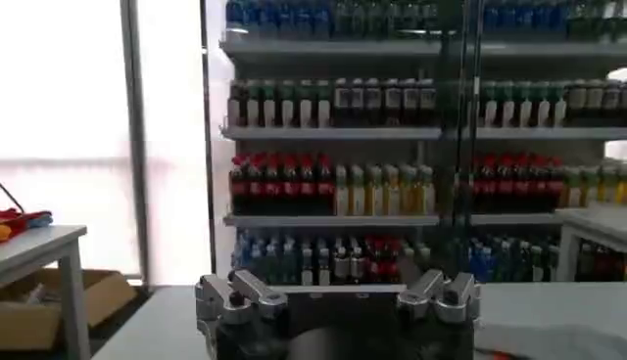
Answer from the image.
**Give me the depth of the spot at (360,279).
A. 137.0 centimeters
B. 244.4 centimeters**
A

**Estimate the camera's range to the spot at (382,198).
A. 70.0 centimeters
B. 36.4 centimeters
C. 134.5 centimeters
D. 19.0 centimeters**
C

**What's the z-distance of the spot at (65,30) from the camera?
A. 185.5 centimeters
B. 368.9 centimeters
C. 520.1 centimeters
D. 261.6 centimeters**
A

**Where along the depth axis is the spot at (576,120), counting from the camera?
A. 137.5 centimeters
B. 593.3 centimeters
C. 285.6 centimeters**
A

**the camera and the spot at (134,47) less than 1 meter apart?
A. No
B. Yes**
A

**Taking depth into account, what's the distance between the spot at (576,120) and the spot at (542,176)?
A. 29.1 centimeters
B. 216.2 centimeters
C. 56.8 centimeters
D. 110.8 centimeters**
A

